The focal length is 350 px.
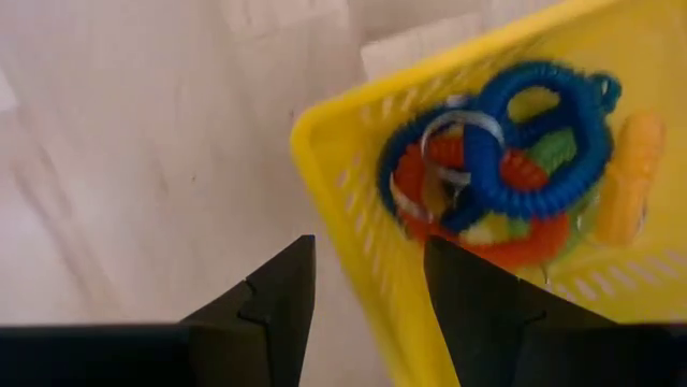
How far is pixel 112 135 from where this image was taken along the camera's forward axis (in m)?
0.15

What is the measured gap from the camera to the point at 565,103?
4.43 inches

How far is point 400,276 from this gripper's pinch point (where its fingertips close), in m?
0.02

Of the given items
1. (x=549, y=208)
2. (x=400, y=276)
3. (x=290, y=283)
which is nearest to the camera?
(x=290, y=283)

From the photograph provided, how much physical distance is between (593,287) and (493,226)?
0.06 metres

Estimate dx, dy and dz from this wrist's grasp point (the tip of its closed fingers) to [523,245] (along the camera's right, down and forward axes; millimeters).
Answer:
(50, -1, 6)

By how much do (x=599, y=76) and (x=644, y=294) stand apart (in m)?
0.08

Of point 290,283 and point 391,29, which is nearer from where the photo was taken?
point 290,283

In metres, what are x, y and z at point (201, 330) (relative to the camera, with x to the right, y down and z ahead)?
(-0.015, 0.015, 0.038)

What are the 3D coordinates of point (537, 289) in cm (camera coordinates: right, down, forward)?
(4.0, 2.0, 7.0)

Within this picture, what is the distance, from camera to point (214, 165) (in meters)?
0.15

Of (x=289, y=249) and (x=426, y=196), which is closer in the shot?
(x=289, y=249)

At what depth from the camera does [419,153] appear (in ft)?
0.40

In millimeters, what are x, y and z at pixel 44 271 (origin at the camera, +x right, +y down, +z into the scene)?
(-142, 38, 164)

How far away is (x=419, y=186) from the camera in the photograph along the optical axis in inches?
4.89

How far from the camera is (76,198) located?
154 millimetres

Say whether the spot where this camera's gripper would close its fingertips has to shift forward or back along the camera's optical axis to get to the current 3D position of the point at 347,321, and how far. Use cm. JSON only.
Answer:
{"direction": "forward", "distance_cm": 5.5}

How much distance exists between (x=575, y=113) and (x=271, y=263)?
10.4 centimetres

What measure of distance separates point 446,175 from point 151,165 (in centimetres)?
12.1

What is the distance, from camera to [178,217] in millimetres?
154

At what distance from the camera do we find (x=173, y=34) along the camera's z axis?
136mm

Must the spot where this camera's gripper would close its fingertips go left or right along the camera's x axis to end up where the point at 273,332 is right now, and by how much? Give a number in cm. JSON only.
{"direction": "left", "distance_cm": 2.3}

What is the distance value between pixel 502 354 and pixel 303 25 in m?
0.12

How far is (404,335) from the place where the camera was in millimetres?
108

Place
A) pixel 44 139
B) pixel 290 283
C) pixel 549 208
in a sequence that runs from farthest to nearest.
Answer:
pixel 44 139 > pixel 549 208 > pixel 290 283

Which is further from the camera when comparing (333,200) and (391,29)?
(391,29)

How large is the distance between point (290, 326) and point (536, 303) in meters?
0.05
